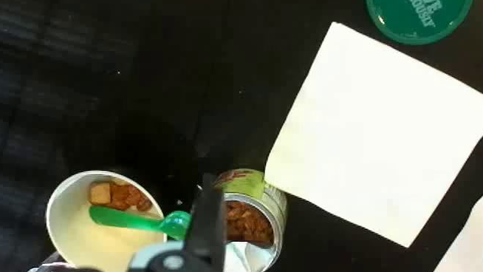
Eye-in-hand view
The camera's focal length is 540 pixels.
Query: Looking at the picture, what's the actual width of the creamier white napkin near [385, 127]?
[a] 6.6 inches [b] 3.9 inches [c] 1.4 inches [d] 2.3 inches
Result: a
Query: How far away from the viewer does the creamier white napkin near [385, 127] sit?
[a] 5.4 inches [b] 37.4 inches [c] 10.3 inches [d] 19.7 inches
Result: d
